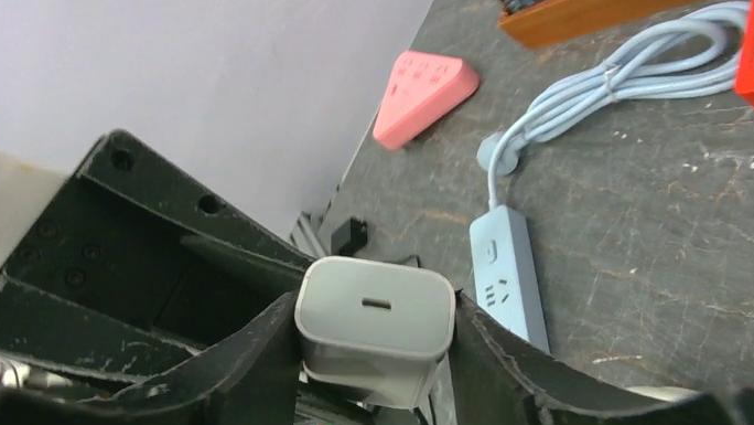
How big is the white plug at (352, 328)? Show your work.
True size ≈ 4.2 cm
Endpoints: (294, 319), (450, 345)
Apparent size = √((450 − 294)² + (345 − 319)²) = 158 px
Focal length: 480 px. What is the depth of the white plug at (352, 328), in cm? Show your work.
Depth = focal length × true size ÷ apparent size = 480 × 4.2 ÷ 158 = 12.8 cm
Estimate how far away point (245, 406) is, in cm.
8.8
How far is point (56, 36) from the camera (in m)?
0.574
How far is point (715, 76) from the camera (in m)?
0.292
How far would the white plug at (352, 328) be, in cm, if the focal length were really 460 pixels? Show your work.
Depth = focal length × true size ÷ apparent size = 460 × 4.2 ÷ 158 = 12.2 cm
